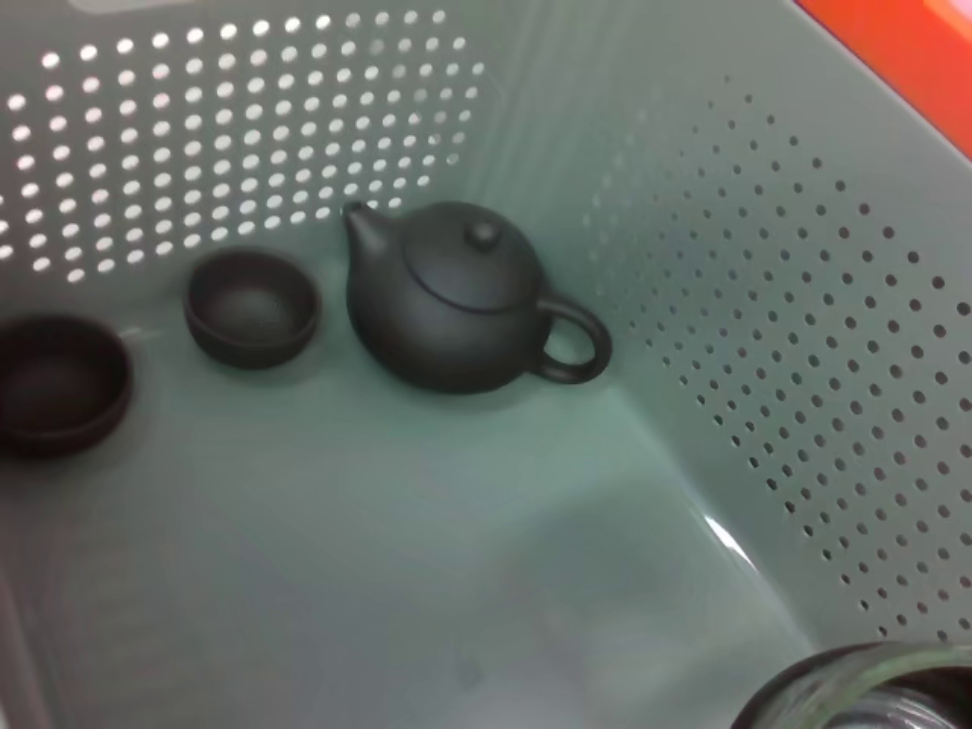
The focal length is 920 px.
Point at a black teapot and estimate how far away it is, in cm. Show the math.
Position in the image: (453, 304)
Opposite edges: (347, 297), (565, 297)
Apparent span = 565 - 347 = 218 px
Actual span ≈ 8.6 cm
Depth = focal length × actual span / apparent span = 920 × 8.6 / 218 = 36.3 cm
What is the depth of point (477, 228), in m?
0.346
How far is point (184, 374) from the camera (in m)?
0.332
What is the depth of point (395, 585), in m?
0.309
